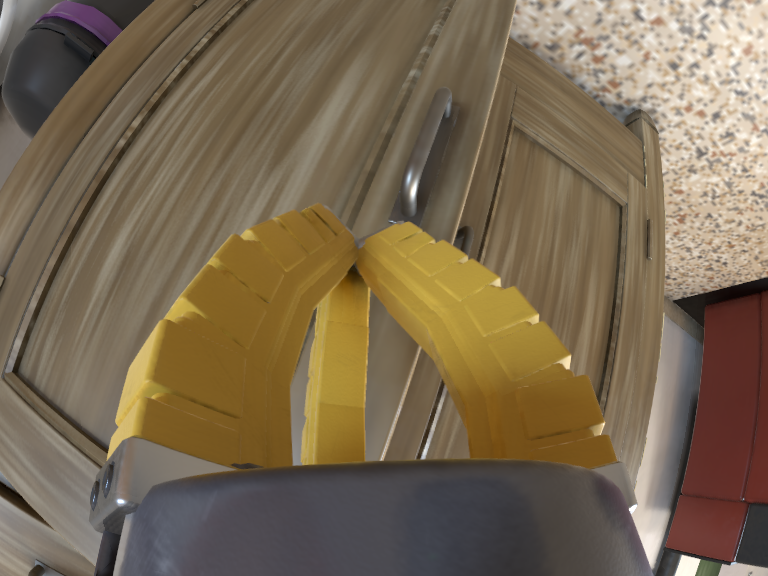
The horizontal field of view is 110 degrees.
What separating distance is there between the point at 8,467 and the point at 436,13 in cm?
51.5

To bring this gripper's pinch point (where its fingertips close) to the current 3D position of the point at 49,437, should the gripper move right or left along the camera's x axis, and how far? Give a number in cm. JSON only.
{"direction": "left", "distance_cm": 20.8}

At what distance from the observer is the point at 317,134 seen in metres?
0.26

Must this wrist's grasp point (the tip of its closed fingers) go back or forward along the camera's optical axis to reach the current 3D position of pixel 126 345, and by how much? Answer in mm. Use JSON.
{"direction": "forward", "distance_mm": 77}

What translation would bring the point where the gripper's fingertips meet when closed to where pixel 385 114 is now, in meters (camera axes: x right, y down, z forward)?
(0.012, -0.110, 0.124)

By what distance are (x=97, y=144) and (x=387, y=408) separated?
322mm

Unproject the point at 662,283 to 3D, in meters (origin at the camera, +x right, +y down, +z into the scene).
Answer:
(0.431, -0.007, 0.514)

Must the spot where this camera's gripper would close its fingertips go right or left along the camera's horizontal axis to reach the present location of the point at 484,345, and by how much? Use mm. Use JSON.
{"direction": "right", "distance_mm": 32}

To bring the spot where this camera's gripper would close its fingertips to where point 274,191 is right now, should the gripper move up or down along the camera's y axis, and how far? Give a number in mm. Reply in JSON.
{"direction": "up", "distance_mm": 51}

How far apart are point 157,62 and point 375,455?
0.39 m

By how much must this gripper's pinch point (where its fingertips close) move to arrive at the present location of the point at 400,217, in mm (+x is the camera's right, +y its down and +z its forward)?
(20, -29, 81)

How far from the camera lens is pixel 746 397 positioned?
840 mm

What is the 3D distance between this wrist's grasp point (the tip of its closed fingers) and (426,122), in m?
0.11

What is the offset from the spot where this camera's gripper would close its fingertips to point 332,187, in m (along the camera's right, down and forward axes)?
(-0.021, -0.052, 0.105)

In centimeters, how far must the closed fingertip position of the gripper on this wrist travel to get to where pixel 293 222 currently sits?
3.8

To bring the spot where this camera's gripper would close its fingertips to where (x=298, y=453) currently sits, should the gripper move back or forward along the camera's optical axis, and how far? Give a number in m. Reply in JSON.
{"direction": "forward", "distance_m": 0.042}

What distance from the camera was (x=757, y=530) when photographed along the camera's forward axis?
1.964ft

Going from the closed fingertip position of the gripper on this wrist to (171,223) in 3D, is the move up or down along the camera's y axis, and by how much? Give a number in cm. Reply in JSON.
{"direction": "up", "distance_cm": 3.3}

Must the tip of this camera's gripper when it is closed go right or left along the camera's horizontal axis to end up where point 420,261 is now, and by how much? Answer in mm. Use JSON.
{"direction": "right", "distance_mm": 21}

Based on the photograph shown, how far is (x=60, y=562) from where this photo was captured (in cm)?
19.4
